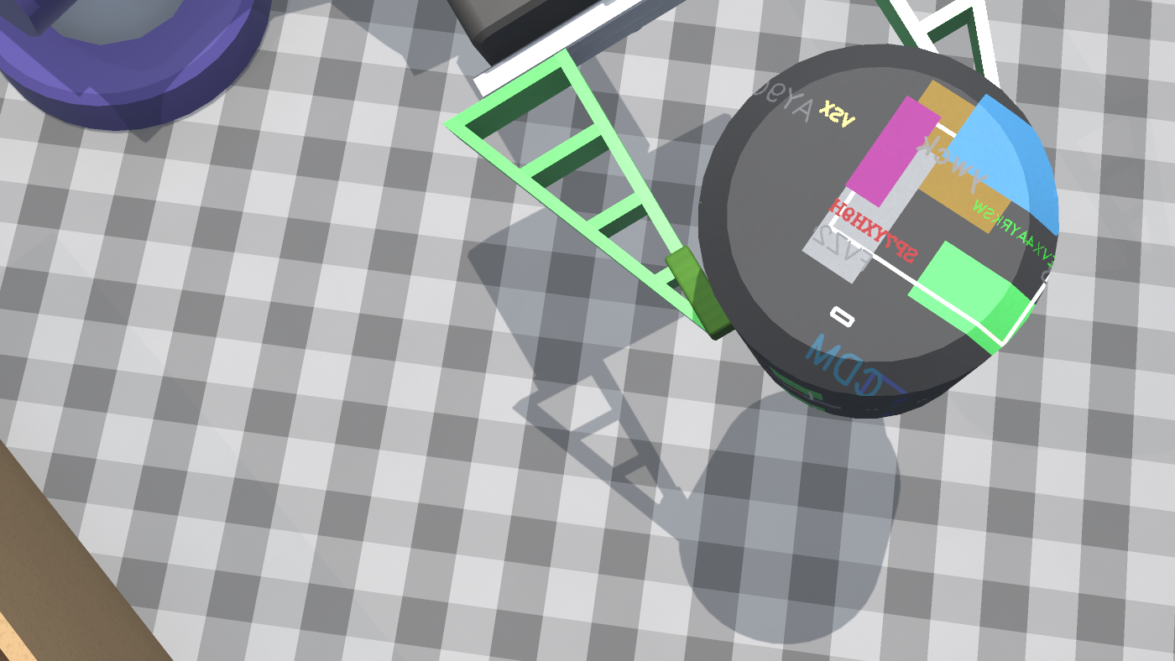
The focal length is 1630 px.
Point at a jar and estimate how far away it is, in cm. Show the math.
Location: (877, 226)
Opposite edges: (736, 329), (1021, 110)
Apparent size = √((1021 - 736)² + (329 - 110)²) = 359 px
True size ≈ 6.7 cm
Distance = focal length × true size / apparent size = 1630 × 6.7 / 359 = 30.4 cm
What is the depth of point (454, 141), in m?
0.748
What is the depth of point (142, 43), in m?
0.725
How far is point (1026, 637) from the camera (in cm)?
68.1
